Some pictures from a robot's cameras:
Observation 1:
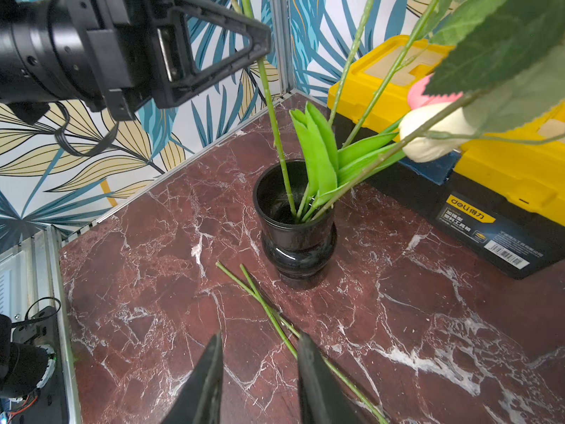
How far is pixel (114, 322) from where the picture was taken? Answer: Around 38.7 cm.
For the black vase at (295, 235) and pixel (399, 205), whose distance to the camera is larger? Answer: Pixel (399, 205).
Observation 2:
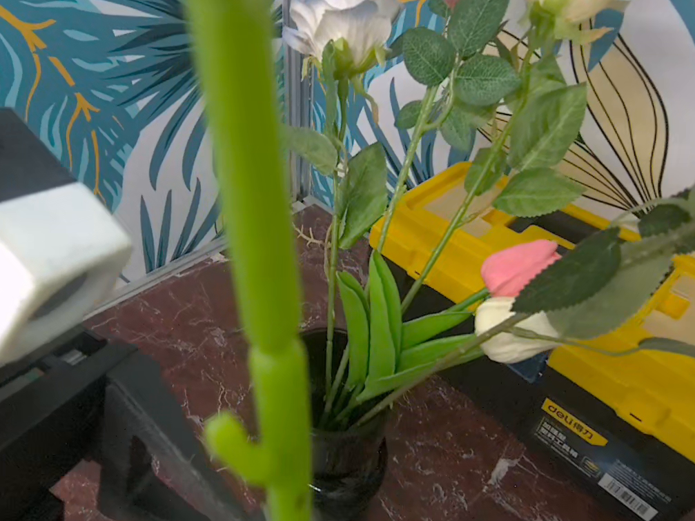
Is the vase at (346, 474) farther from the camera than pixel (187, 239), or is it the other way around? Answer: Pixel (187, 239).
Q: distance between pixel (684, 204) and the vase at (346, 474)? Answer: Around 26.8 cm.
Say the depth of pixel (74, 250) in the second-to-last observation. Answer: Around 47.8 cm.
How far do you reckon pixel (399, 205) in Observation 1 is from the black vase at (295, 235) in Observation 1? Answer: Around 27.9 cm.
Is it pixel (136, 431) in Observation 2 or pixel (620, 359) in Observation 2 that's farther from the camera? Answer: Pixel (620, 359) in Observation 2.
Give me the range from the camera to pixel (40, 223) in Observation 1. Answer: Around 50.7 cm.
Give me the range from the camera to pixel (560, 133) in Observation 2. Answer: Around 32.2 cm.
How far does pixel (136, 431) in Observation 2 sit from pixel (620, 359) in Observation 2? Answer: Around 37.5 cm.
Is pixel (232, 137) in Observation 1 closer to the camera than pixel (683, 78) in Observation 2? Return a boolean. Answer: False
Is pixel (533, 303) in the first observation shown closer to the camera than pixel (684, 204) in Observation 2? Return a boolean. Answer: False
